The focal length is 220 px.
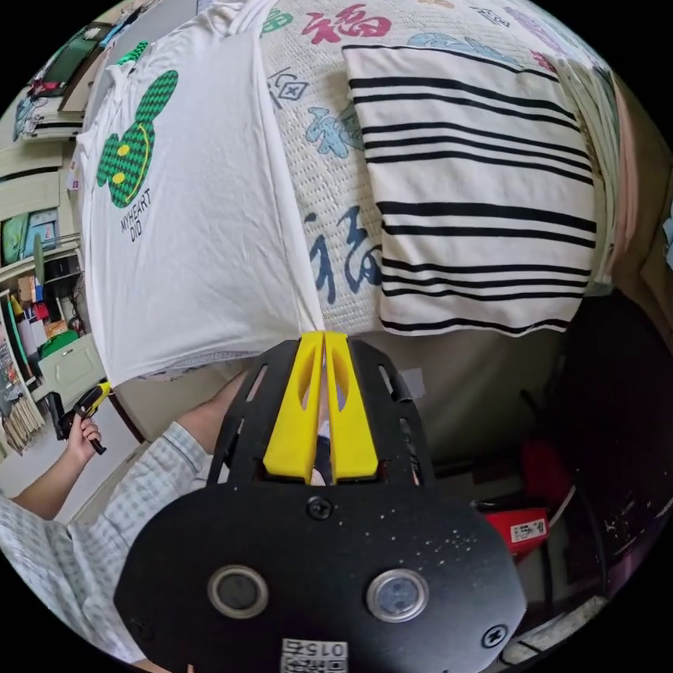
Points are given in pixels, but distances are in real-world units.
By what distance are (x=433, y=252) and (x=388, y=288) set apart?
4.7cm

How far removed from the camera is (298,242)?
0.17 metres

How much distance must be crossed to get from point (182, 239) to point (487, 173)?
301mm

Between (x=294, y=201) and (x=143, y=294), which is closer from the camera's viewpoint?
(x=294, y=201)

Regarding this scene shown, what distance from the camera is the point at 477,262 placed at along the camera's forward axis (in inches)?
5.83

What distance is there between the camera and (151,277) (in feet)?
0.73

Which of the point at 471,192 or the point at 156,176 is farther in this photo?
the point at 156,176

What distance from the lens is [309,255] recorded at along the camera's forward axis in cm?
18.8

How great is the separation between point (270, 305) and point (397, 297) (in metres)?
0.12

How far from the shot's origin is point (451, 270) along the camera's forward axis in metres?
0.15

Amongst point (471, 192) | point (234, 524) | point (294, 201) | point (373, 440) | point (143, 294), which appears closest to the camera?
point (234, 524)

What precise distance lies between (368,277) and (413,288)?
4.0 cm

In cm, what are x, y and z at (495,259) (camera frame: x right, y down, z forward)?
(12.8, -6.2, 14.5)

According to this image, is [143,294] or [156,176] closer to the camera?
[156,176]

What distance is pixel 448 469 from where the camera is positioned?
2.500 ft

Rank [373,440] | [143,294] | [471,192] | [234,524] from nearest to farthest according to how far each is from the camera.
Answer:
[234,524], [373,440], [471,192], [143,294]

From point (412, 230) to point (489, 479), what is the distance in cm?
96.2

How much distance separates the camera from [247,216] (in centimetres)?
17.8

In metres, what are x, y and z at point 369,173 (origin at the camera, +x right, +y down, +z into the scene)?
(0.029, -0.134, 0.153)

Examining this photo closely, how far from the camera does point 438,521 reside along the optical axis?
40 millimetres

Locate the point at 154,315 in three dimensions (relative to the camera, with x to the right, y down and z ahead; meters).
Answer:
(-0.252, -0.030, 0.241)

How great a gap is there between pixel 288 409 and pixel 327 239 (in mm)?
151

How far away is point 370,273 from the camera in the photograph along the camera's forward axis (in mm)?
183
